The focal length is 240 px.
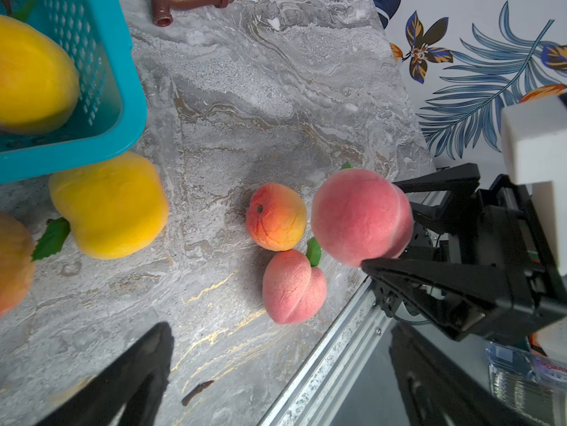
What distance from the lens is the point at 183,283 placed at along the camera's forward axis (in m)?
0.25

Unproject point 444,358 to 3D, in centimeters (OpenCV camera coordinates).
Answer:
(5.1, 4.3, 7.8)

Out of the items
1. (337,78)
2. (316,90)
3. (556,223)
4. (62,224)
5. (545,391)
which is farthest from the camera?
(545,391)

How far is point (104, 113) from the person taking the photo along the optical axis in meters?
0.17

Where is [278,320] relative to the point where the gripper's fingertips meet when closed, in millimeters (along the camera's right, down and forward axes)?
(-6, 56, 152)

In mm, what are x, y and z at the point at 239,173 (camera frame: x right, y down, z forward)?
(-55, -47, 293)

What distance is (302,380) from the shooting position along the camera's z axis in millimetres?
322

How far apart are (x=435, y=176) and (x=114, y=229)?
27.2cm

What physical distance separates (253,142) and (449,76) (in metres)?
0.50

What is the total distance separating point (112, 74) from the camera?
0.14 m

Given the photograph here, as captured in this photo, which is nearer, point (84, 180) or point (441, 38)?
point (84, 180)

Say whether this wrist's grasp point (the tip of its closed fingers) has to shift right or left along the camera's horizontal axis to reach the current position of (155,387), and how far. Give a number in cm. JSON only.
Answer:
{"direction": "left", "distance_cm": 4.6}

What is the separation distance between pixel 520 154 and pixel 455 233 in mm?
117

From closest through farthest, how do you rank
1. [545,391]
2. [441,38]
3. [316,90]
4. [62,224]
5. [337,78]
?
[62,224] → [316,90] → [337,78] → [441,38] → [545,391]

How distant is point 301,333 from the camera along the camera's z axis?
326 mm

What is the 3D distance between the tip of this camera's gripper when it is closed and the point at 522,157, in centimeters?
15.7

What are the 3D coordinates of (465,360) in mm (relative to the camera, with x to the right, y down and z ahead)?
(418, 316, 560)

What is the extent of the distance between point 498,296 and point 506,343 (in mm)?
46

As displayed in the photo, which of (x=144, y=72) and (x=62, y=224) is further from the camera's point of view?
(x=144, y=72)

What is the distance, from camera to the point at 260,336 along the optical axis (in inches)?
11.62

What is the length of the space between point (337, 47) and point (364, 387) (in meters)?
0.53

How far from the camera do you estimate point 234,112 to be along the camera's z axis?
294mm

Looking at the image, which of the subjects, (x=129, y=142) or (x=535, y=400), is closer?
(x=129, y=142)

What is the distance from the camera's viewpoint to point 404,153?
0.50 m

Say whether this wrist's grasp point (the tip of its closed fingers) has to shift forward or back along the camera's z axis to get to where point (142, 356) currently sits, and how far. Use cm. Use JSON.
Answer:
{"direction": "back", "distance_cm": 1.8}

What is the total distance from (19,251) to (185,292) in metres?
0.13

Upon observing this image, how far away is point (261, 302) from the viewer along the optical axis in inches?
11.77
